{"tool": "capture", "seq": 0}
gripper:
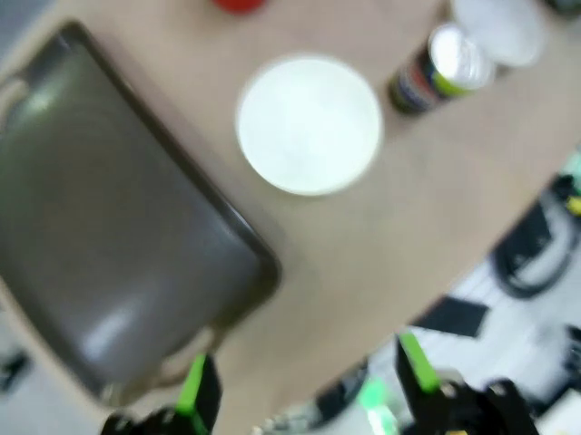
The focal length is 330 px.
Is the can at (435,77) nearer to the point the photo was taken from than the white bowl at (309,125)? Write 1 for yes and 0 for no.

1

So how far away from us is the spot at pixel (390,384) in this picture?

In this image, the depth of the spot at pixel (390,384) is roughly 48 centimeters.

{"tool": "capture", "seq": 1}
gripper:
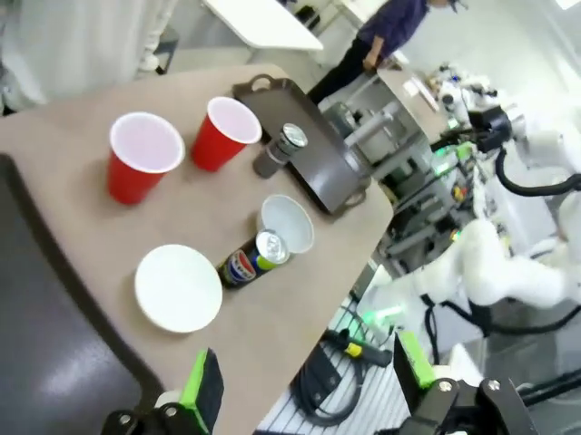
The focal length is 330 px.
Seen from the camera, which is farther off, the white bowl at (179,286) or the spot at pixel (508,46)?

Comparing the white bowl at (179,286) with the spot at pixel (508,46), the object at greater depth is the spot at pixel (508,46).

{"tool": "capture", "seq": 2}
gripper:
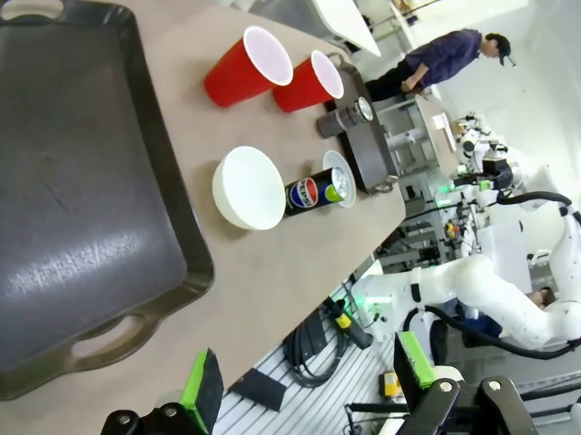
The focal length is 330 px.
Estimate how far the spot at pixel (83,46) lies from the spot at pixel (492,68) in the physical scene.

Straight-line distance, the spot at pixel (492,68) to the spot at pixel (83,46): 456 centimeters.

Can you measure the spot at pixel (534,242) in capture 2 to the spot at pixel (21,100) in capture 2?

Measured point to point, the spot at pixel (534,242) in capture 2 and the spot at pixel (21,100) in capture 2 are 467 centimeters apart.

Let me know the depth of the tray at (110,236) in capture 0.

The z-distance from the camera to the tray at (110,236) in capture 0 is 30 centimeters.

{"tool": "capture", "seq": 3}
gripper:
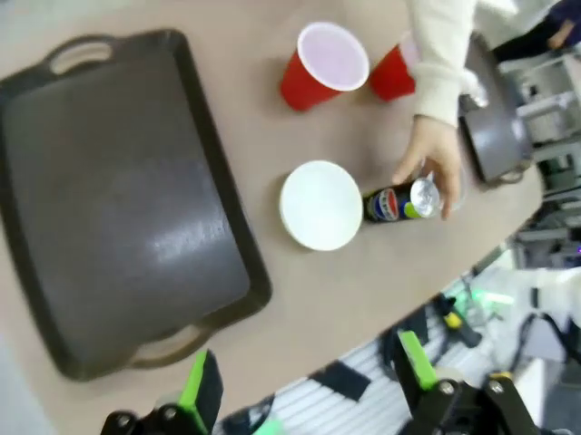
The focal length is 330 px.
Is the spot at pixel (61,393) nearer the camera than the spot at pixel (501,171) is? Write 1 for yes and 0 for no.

1

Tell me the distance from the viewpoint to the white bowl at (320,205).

From the viewpoint of this photo, the white bowl at (320,205) is 41 centimeters away.

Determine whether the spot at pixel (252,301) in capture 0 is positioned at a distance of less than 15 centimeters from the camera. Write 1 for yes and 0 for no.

0

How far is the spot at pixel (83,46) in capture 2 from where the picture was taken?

Seen from the camera, the spot at pixel (83,46) in capture 2 lies at a depth of 30 centimeters.

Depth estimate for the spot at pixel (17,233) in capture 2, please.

From where the picture was taken, the spot at pixel (17,233) in capture 2 is about 22 centimeters away.

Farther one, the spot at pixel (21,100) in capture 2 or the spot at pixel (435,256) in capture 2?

Of the two, the spot at pixel (21,100) in capture 2 and the spot at pixel (435,256) in capture 2, the farther is the spot at pixel (435,256) in capture 2.

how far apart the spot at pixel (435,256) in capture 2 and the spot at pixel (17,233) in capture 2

The spot at pixel (435,256) in capture 2 and the spot at pixel (17,233) in capture 2 are 259 centimeters apart.

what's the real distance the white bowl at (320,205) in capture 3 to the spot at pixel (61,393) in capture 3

The real-world distance between the white bowl at (320,205) in capture 3 and the spot at pixel (61,393) in capture 3 is approximately 41 centimeters.

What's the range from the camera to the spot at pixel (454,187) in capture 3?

The camera is separated from the spot at pixel (454,187) in capture 3 by 39 centimeters.

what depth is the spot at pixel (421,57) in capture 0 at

The z-distance from the camera to the spot at pixel (421,57) in capture 0 is 20 centimeters.

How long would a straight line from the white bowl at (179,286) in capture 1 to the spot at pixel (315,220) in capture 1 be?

A string stretched from the white bowl at (179,286) in capture 1 to the spot at pixel (315,220) in capture 1 would measure 37 centimeters.

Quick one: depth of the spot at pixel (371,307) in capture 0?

Seen from the camera, the spot at pixel (371,307) in capture 0 lies at a depth of 32 centimeters.

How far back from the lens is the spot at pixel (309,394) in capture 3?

Relative to the camera, the spot at pixel (309,394) in capture 3 sits at a depth of 58 centimeters.

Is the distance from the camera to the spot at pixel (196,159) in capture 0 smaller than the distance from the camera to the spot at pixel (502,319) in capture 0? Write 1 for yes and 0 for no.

1

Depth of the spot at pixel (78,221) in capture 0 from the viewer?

The photo places the spot at pixel (78,221) in capture 0 at a depth of 30 centimeters.

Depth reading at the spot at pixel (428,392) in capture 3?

The depth at the spot at pixel (428,392) in capture 3 is 9 centimeters.

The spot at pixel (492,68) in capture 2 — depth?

In camera coordinates, the spot at pixel (492,68) in capture 2 has a depth of 337 centimeters.

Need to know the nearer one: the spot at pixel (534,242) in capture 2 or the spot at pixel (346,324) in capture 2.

From the camera's viewpoint, the closer of the spot at pixel (534,242) in capture 2 and the spot at pixel (346,324) in capture 2 is the spot at pixel (346,324) in capture 2.

